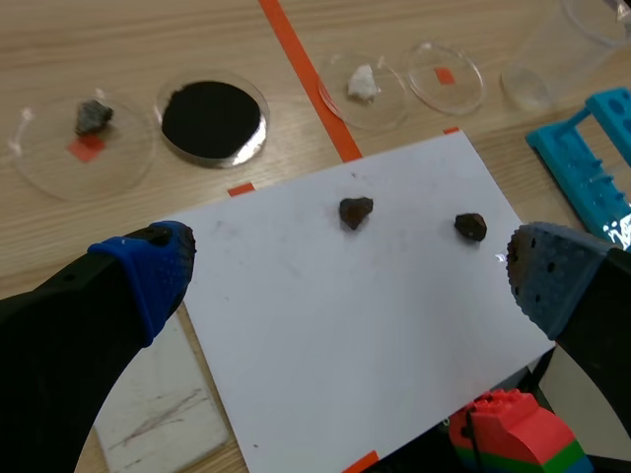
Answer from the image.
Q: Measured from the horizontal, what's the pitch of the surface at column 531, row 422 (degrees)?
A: 54
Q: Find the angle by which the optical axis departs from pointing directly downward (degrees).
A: 27
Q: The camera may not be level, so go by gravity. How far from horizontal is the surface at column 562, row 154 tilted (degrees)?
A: 5
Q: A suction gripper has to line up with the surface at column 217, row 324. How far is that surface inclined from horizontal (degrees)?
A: 0
